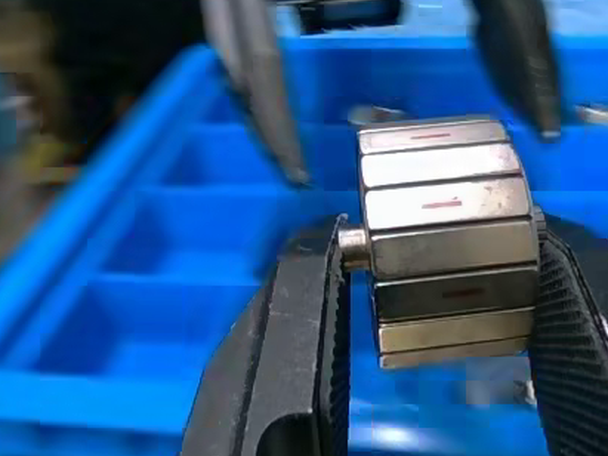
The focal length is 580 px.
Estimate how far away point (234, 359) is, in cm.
6.6
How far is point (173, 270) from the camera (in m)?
0.22
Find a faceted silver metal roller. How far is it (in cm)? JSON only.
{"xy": [448, 234], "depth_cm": 8.3}
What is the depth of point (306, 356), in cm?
6.5
